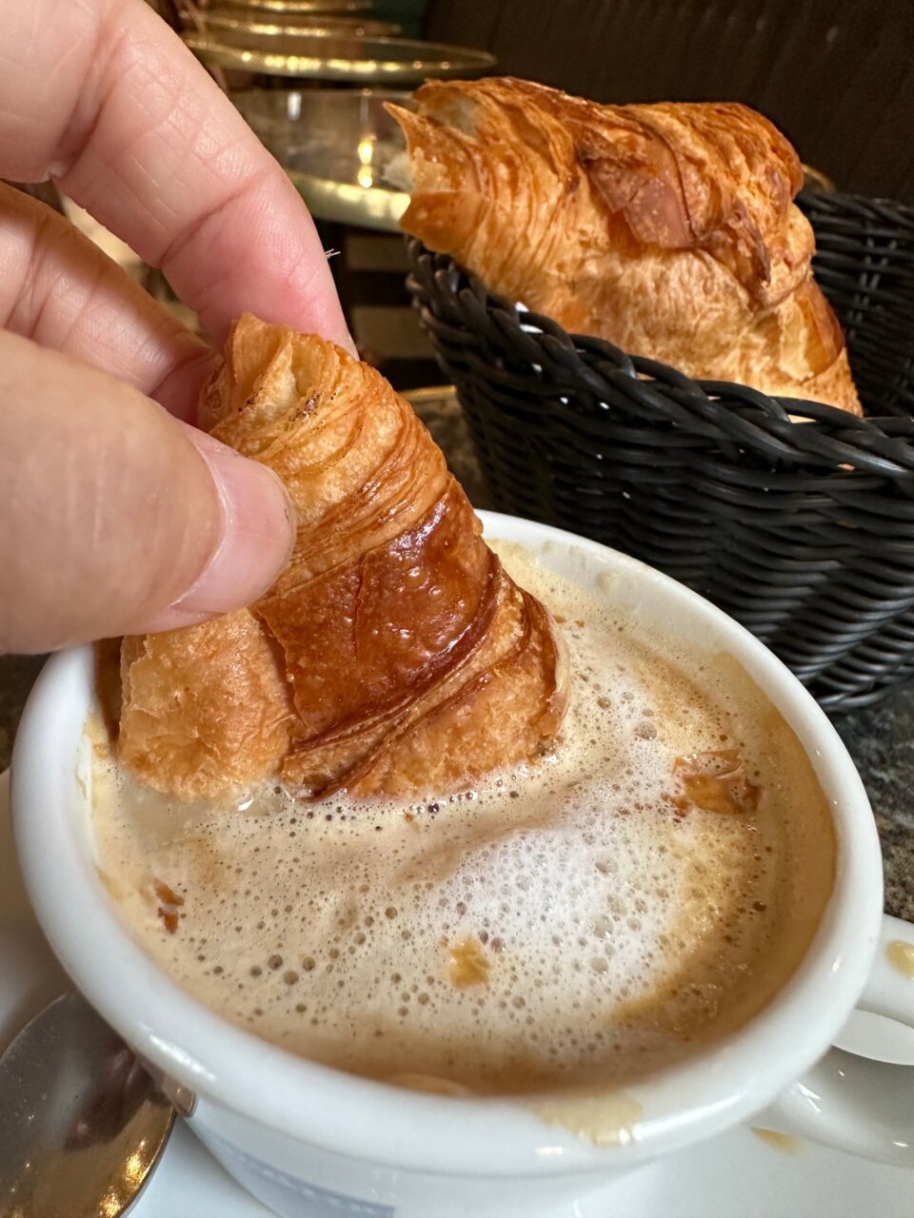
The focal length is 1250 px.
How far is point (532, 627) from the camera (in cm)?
22.5
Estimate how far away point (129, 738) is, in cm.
20.2
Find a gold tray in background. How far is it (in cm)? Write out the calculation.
Location: (339, 56)
Opposite edges: (186, 42), (492, 66)
Span in pixels = sqrt((492 - 186)^2 + (66 - 42)^2) = 307 px
Actual span: about 19.0 cm
Distance from the camera = focal length * actual span / span in pixels = 1250 * 19.0 / 307 = 77.4 cm
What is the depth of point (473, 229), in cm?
32.4
